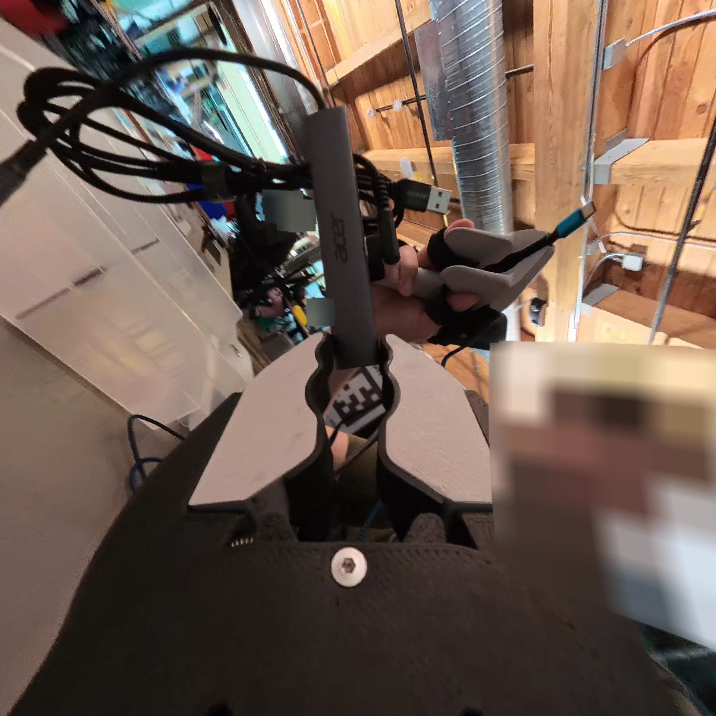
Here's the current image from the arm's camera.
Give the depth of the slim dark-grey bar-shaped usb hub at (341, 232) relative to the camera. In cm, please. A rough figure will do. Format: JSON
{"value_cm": 13}
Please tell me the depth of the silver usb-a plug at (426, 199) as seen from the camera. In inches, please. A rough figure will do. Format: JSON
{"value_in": 9}
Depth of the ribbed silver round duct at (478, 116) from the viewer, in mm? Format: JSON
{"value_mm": 2124}
